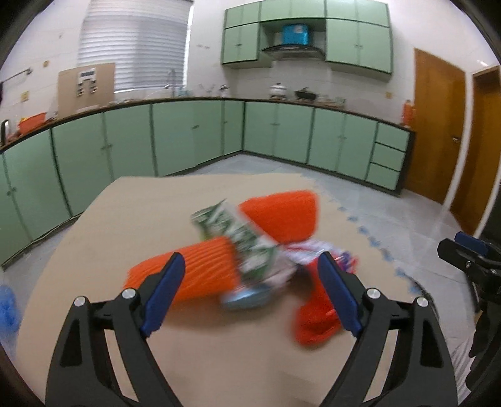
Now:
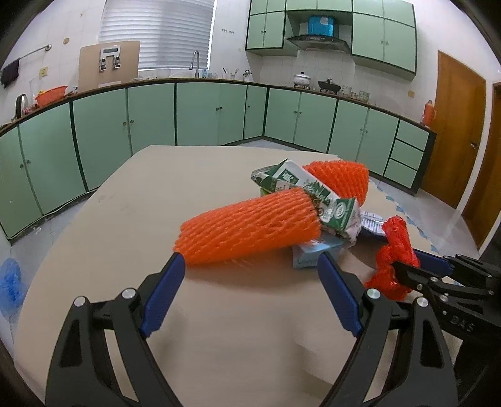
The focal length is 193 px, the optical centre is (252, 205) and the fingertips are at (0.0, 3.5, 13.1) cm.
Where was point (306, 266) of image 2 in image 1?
[236, 309]
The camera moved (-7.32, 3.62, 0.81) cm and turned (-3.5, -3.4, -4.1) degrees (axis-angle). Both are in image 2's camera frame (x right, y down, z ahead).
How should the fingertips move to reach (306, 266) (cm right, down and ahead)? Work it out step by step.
Same point in image 1: (236, 309)
Lens distortion: too large to triangulate
Estimated depth ≈ 17.2 cm
Right of the camera ≈ 5.2 cm
Down from the camera ≈ 5.8 cm
Offset = (right, down, depth) − fingertips = (5.2, 5.8, 17.2) − (0.0, 3.5, 13.1) = (5.2, 2.3, 4.1) cm
Between the fingers? no
